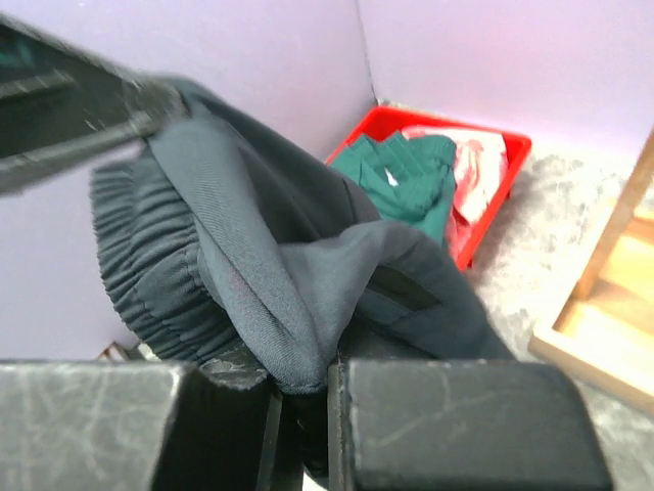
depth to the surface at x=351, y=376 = 3.3 centimetres
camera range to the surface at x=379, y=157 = 62.1 centimetres
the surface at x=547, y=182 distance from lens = 65.1 centimetres
